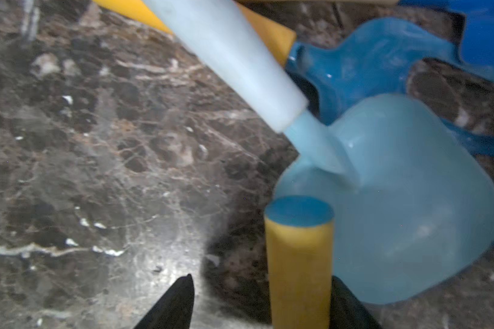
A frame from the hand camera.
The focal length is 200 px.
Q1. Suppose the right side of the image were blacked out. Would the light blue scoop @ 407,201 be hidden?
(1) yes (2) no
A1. (1)

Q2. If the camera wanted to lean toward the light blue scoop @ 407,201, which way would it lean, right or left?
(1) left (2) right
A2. (2)

